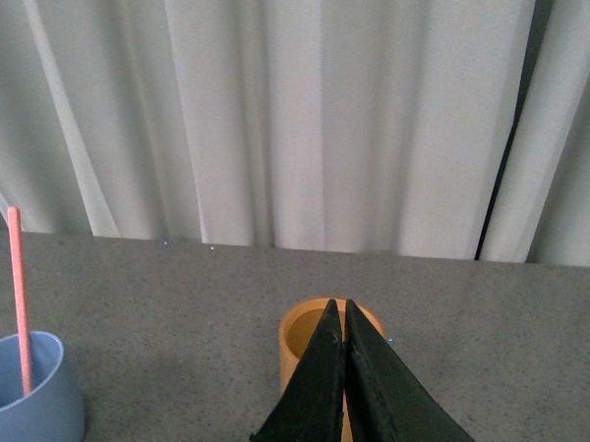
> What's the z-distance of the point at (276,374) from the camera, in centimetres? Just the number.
43
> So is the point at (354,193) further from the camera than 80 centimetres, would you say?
no
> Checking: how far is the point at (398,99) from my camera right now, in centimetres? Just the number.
52
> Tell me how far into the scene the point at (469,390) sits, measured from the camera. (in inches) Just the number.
16
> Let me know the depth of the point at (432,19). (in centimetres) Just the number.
45
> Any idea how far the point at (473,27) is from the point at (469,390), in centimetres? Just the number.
40
